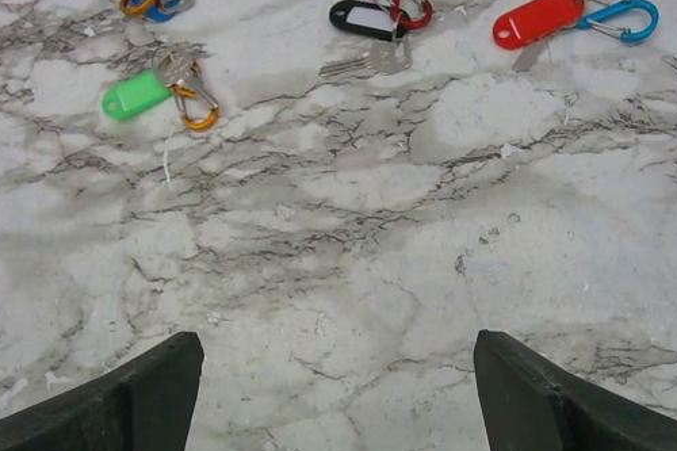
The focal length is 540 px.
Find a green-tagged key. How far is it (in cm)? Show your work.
Pixel: (140, 92)
Edge pixels: (105, 110), (160, 82)
Size in pixels = sqrt((160 - 105)^2 + (110 - 82)^2) = 62 px
Physical size ≈ 3.9 cm
Distance = focal length * physical size / size in pixels = 540 * 3.9 / 62 = 34.0 cm
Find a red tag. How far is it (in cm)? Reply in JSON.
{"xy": [558, 10], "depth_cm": 28.0}
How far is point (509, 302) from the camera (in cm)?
25.9
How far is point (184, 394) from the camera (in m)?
0.134
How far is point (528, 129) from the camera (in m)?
0.277
